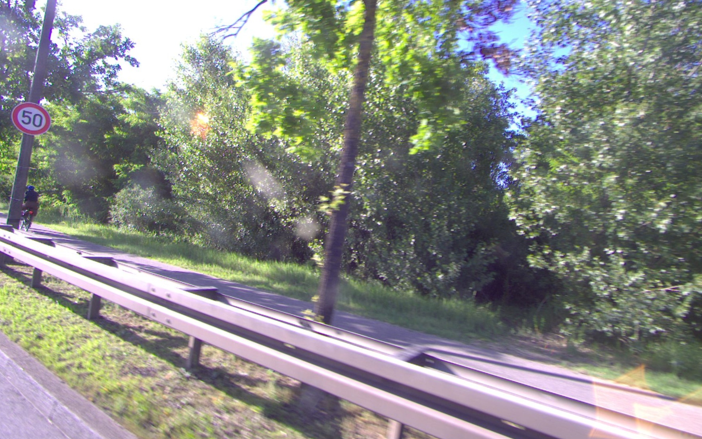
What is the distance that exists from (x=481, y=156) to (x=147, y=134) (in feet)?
71.3

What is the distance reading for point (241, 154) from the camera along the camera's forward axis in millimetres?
12742

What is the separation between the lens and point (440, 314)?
6.99m

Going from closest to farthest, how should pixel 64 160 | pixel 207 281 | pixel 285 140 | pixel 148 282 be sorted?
pixel 285 140, pixel 148 282, pixel 207 281, pixel 64 160

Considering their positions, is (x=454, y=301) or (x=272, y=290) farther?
(x=272, y=290)

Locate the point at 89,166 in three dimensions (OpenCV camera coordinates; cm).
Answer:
(-1639, -316, 2471)

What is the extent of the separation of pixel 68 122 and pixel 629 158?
29.4 metres

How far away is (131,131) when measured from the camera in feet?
81.7

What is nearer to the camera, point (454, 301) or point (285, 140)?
point (285, 140)

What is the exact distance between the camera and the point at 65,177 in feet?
90.8

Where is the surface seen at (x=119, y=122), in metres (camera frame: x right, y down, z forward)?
(-15.45, -6.20, 26.38)

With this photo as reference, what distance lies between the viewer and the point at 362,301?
25.6 ft

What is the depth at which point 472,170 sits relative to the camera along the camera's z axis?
10857 mm

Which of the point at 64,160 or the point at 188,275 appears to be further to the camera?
the point at 64,160

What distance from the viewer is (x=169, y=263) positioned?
1075 cm

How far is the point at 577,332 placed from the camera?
20.5 feet

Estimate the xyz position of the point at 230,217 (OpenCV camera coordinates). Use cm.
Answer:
(-415, -5, 1355)

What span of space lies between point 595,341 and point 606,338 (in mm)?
181

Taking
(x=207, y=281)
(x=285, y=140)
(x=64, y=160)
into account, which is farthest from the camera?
(x=64, y=160)

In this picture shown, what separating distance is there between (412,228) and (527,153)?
2.89m

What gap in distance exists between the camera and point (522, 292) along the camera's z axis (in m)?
11.9

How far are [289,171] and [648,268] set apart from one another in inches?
303

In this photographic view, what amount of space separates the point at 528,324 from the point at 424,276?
7.24 ft
